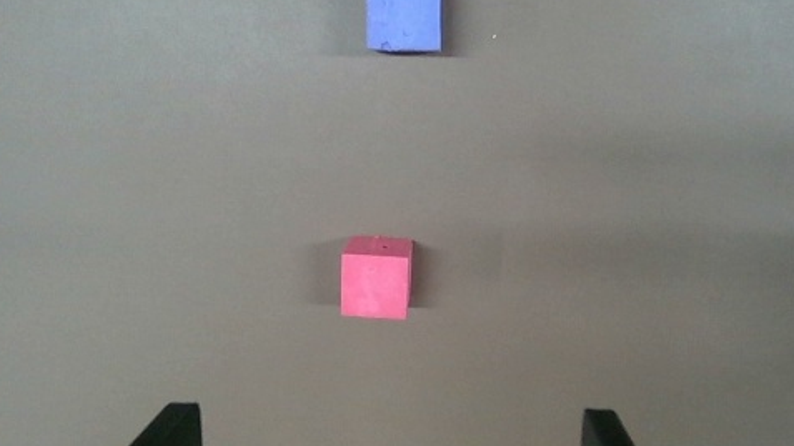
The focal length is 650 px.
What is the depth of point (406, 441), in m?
0.67
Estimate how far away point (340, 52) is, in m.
0.59
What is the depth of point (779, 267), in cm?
62.8
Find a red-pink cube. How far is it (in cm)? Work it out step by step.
Pixel: (378, 277)
Opposite edges: (373, 319), (378, 236)
Size in the image = √((378 − 373)² + (319 − 236)²) = 83 px
True size ≈ 7.9 cm
Depth = focal length × true size / size in the image = 650 × 7.9 / 83 = 61.9 cm
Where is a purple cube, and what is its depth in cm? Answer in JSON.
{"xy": [403, 12], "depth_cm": 53.1}
